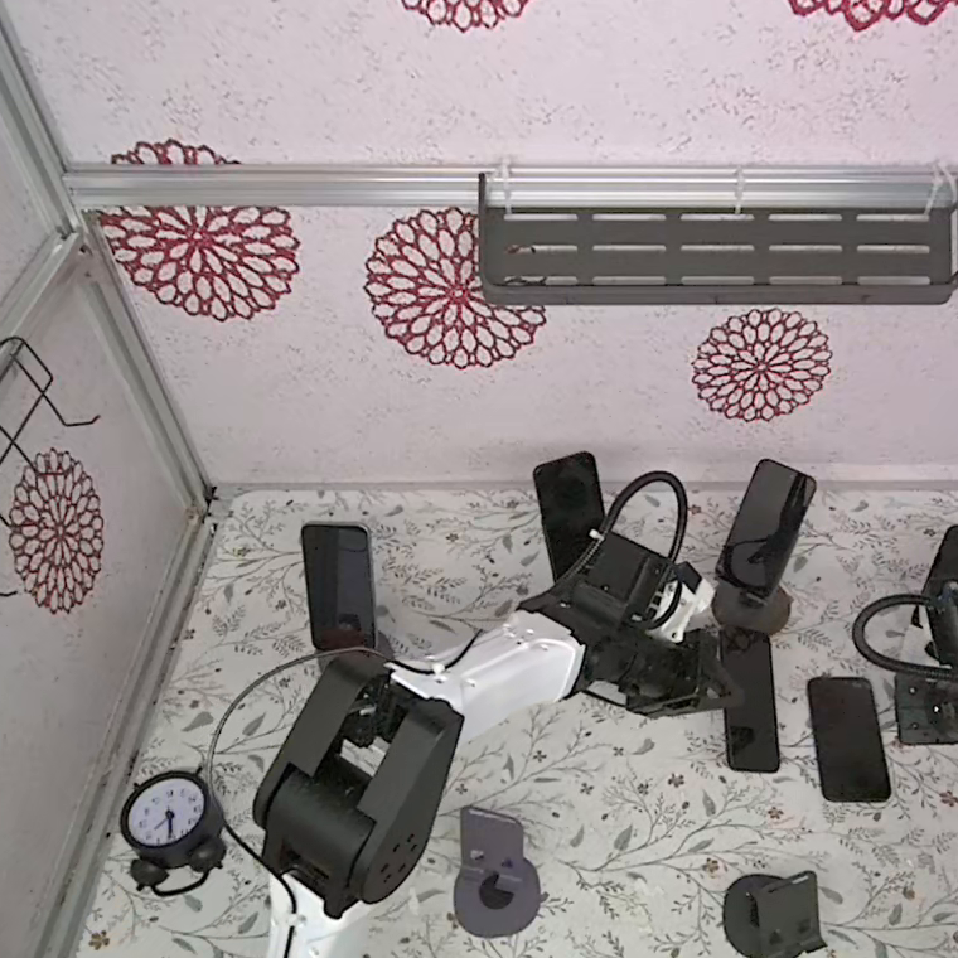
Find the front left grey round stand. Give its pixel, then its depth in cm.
(497, 890), 84.6 cm
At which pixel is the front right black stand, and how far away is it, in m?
(763, 904), 0.803 m
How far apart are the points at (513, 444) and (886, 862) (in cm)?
68.6
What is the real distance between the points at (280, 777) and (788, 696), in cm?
62.1
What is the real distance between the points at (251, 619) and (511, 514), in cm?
34.3
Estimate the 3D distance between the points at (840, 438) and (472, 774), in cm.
64.6
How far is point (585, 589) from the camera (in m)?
0.80
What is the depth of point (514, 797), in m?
0.96
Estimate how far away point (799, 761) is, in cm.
98.7
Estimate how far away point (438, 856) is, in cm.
92.1
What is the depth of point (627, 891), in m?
0.90
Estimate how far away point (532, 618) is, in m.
0.73
